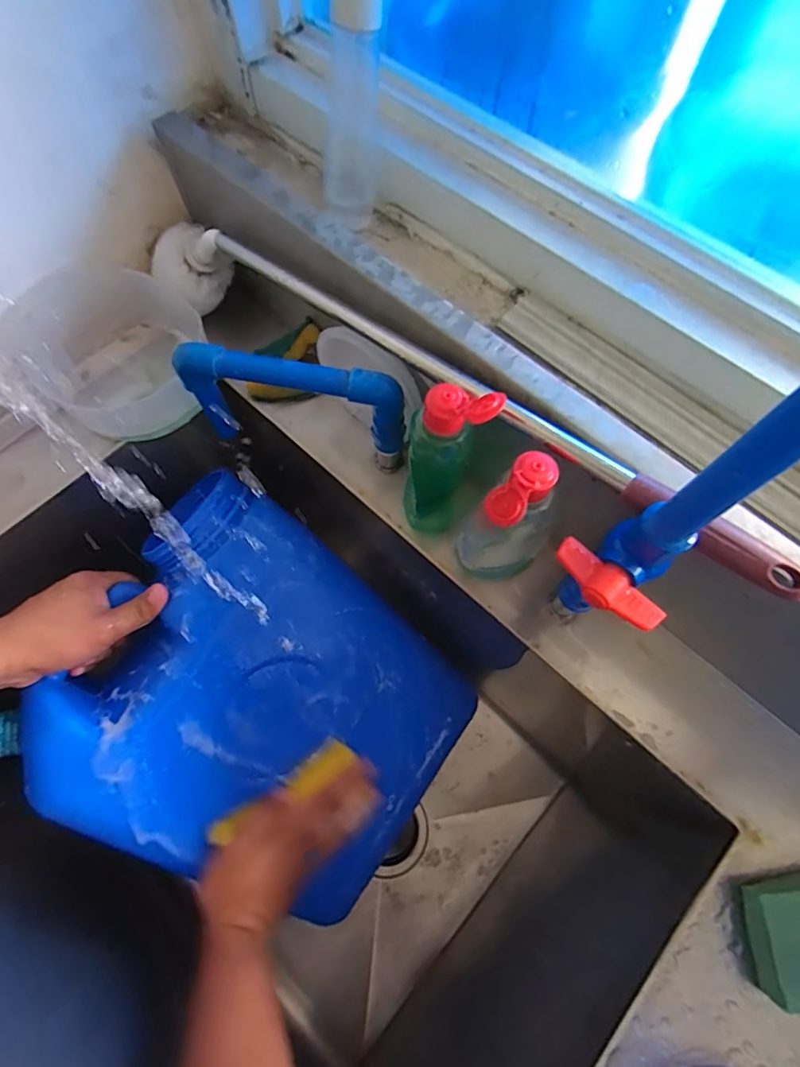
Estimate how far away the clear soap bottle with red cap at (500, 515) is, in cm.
36.4
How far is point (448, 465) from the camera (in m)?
0.351
